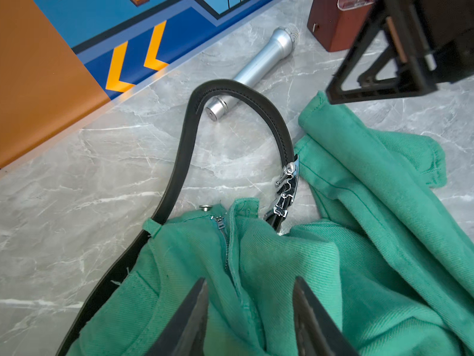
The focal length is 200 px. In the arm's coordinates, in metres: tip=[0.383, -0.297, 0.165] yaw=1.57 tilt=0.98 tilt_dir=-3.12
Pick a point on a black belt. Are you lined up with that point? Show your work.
Black belt: at (222, 87)
Going straight down, the gripper lands at: (254, 291)
Error right in the picture ≈ -0.043 m
Error up in the picture ≈ 0.239 m
Picture right, in the arm's axes = (cos(yaw), sin(yaw)) = (cos(1.57), sin(1.57)) = (0.001, 1.000)
Picture up, in the arm's axes = (-sin(yaw), cos(yaw)) = (-1.000, 0.001)
Move = error right × picture right + error up × picture up = -0.043 × (0.001, 1.000) + 0.239 × (-1.000, 0.001) = (-0.239, -0.043) m
New position = tip + move = (0.383, -0.297) + (-0.239, -0.043) = (0.144, -0.340) m
Distance to move = √((-0.239)² + (-0.043)²) = 0.243 m
Lined up (within 0.02 m)? 0.243 ≥ 0.02, so no
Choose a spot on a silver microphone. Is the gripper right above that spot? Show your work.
Silver microphone: at (281, 43)
Going straight down, the gripper lands at: (254, 291)
Error right in the picture ≈ 0.053 m
Error up in the picture ≈ 0.369 m
Picture right, in the arm's axes = (cos(yaw), sin(yaw)) = (cos(1.57), sin(1.57)) = (0.001, 1.000)
Picture up, in the arm's axes = (-sin(yaw), cos(yaw)) = (-1.000, 0.001)
Move = error right × picture right + error up × picture up = 0.053 × (0.001, 1.000) + 0.369 × (-1.000, 0.001) = (-0.369, 0.053) m
New position = tip + move = (0.383, -0.297) + (-0.369, 0.053) = (0.014, -0.244) m
Distance to move = √((-0.369)² + 0.053²) = 0.373 m
Lined up (within 0.02 m)? 0.373 ≥ 0.02, so no
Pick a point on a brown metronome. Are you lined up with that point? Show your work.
Brown metronome: at (337, 17)
Going straight down, the gripper lands at: (254, 291)
Error right in the picture ≈ 0.155 m
Error up in the picture ≈ 0.407 m
Picture right, in the arm's axes = (cos(yaw), sin(yaw)) = (cos(1.57), sin(1.57)) = (0.001, 1.000)
Picture up, in the arm's axes = (-sin(yaw), cos(yaw)) = (-1.000, 0.001)
Move = error right × picture right + error up × picture up = 0.155 × (0.001, 1.000) + 0.407 × (-1.000, 0.001) = (-0.407, 0.155) m
New position = tip + move = (0.383, -0.297) + (-0.407, 0.155) = (-0.024, -0.142) m
Distance to move = √((-0.407)² + 0.155²) = 0.436 m
Lined up (within 0.02 m)? 0.436 ≥ 0.02, so no
